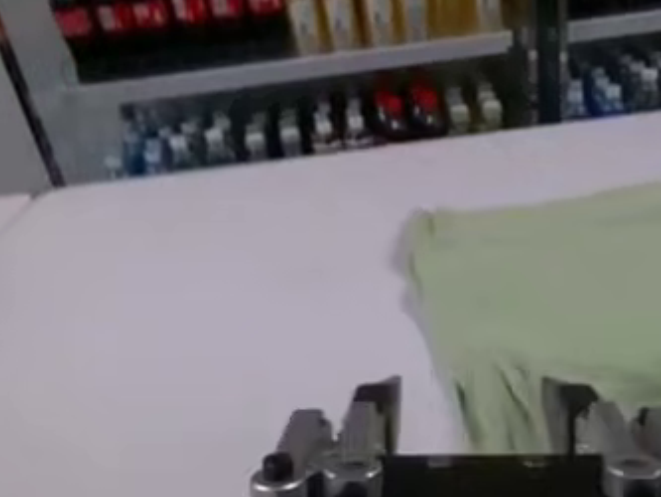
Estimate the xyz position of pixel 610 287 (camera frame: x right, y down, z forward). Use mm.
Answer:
(183, 26, 406)

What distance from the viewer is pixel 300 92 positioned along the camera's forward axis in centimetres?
157.6

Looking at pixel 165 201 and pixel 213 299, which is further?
pixel 165 201

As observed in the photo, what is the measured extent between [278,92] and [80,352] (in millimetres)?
1210

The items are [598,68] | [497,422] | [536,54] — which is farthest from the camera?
[598,68]

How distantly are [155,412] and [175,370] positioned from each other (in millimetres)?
34

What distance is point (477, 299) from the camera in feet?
1.388

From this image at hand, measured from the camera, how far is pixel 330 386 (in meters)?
0.382

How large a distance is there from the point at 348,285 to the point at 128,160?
110.5cm

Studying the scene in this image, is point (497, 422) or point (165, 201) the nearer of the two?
point (497, 422)

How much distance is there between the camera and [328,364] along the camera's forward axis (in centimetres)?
39.9

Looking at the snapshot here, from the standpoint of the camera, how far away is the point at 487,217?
50.6 centimetres

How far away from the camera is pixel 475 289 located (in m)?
0.432

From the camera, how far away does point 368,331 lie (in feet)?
1.373

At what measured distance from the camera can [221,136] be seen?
140.4cm

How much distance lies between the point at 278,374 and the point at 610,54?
53.98 inches

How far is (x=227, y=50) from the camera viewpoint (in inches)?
52.47

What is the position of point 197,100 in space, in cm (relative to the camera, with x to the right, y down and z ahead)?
(-30.4, -34.6, 159.1)

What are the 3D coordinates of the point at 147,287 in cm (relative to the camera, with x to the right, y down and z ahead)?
(-13.2, 2.8, 50.9)

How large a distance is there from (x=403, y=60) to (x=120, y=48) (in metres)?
0.553

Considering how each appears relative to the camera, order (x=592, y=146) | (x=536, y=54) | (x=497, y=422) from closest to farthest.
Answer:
(x=497, y=422), (x=592, y=146), (x=536, y=54)

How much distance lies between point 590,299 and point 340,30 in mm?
1016
